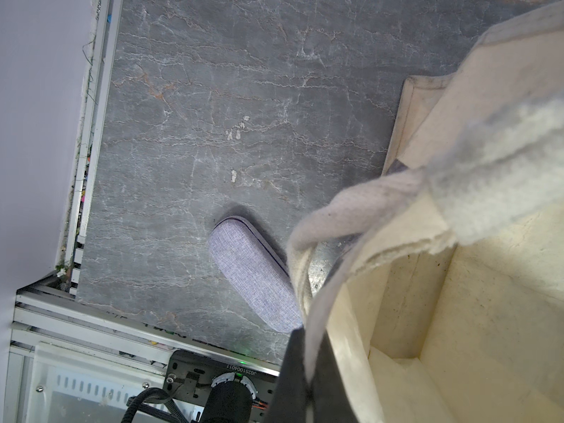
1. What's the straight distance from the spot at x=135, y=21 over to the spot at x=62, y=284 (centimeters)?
Close to 35 centimeters.
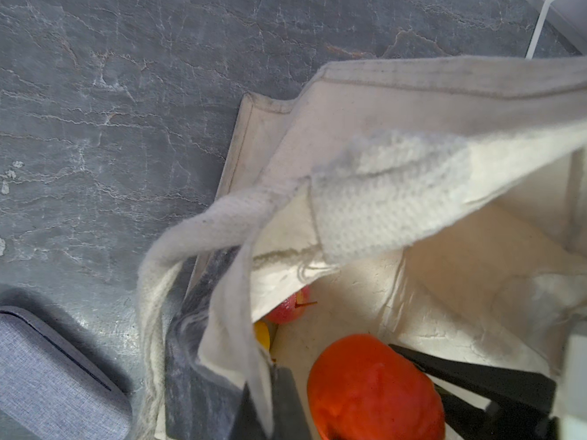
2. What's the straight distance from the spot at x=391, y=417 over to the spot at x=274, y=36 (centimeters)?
Close to 32 centimeters.
